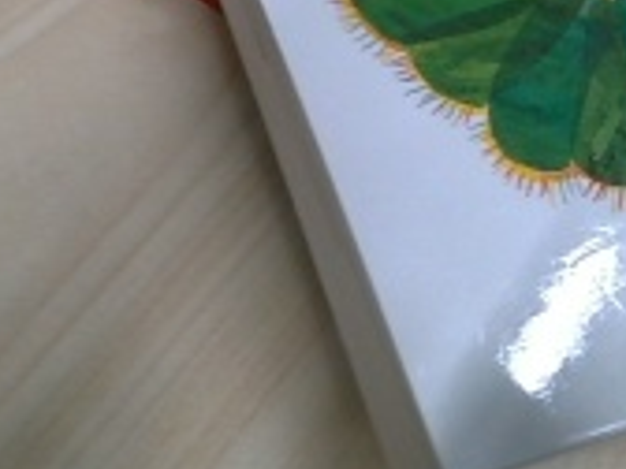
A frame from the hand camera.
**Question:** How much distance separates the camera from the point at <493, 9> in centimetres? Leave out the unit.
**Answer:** 14

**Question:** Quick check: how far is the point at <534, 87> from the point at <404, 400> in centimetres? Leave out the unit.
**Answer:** 6

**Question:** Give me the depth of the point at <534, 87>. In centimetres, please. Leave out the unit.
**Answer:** 14

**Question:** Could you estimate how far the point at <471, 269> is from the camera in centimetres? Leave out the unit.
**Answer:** 12

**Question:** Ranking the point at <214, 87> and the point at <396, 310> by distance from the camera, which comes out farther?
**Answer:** point at <214, 87>

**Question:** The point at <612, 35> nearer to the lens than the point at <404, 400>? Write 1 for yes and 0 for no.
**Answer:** 0

